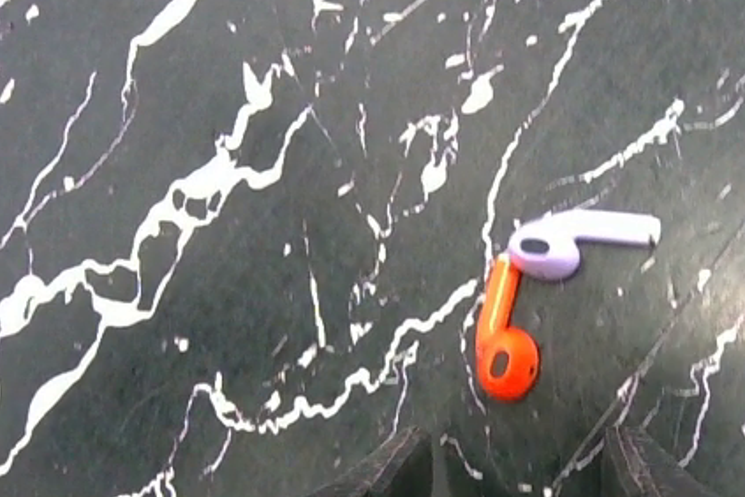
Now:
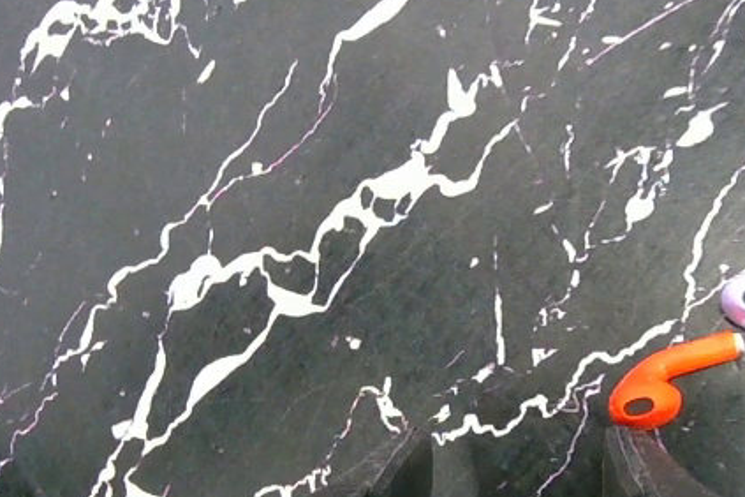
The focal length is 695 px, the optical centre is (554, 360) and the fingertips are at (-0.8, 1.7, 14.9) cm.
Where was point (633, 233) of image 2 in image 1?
[430, 201]
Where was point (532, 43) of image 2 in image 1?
[318, 28]
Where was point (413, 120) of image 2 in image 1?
[214, 117]
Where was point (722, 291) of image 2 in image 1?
[510, 245]
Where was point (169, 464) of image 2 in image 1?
[15, 491]
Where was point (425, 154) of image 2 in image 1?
[229, 149]
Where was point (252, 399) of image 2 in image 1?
[90, 413]
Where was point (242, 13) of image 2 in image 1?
[35, 28]
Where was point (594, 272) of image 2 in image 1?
[399, 244]
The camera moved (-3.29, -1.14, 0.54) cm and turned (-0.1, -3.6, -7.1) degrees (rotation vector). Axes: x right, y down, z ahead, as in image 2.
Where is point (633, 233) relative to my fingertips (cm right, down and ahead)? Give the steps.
Match in image 1: (430, 201)
Lens distortion: small
Without the rotation = (430, 201) rotated by (0.1, 3.6, 7.1) degrees = (495, 190)
Parallax in x = 495 - 633 = -138 px
Pixels from centre = 495 - 554 = -59 px
Depth = (focal length * move right - pixels from centre * move ahead) / parallax = (695 * (-3.29) - (-59) * 0.54) / (-138) = (-2286.55 - (-31.86)) / (-138) = -2254.69 / (-138) = 16.3 cm
Right of the camera = (x - centre x) * depth / focal length = (633 - 554) * 16.3 / 695 = 1.9 cm
Down from the camera = (y - centre y) * depth / focal length = (233 - 360) * 16.3 / 695 = -3.0 cm
From the fingertips = (right, down, depth) - fingertips = (1.9, -3.0, 16.3) - (-0.8, 1.7, 14.9) = (2.7, -4.7, 1.4) cm
Between the fingers? no
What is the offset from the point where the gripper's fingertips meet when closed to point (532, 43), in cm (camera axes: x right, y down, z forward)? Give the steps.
Match in image 1: (318, 28)
Lens distortion: small
Without the rotation = (318, 28) rotated by (0.1, 3.6, 7.1) degrees = (407, 9)
Parallax in x = 407 - 532 = -125 px
Pixels from centre = 407 - 554 = -147 px
Depth = (focal length * move right - pixels from centre * move ahead) / parallax = (695 * (-3.29) - (-147) * 0.54) / (-125) = (-2286.55 - (-79.38)) / (-125) = -2207.17 / (-125) = 17.7 cm
Right of the camera = (x - centre x) * depth / focal length = (532 - 554) * 17.7 / 695 = -0.6 cm
Down from the camera = (y - centre y) * depth / focal length = (43 - 360) * 17.7 / 695 = -8.1 cm
From the fingertips = (right, down, depth) - fingertips = (-0.6, -8.1, 17.7) - (-0.8, 1.7, 14.9) = (0.2, -9.8, 2.8) cm
Between the fingers? no
